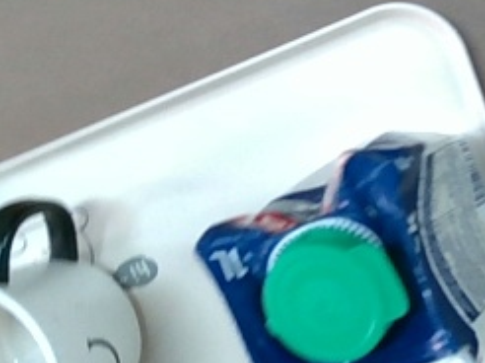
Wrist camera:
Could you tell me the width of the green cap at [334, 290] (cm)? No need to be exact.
3 cm or so.

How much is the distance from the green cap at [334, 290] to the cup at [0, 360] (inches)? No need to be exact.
I'd say 12 in.

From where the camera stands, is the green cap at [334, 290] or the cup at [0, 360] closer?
I'd say the green cap.

